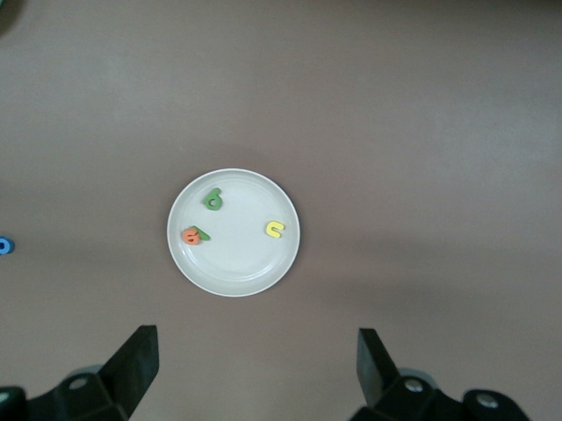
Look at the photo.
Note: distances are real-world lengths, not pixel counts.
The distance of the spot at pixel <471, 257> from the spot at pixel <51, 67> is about 28 in.
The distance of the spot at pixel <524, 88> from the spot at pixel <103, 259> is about 28 in.
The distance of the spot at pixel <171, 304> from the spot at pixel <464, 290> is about 19 in.
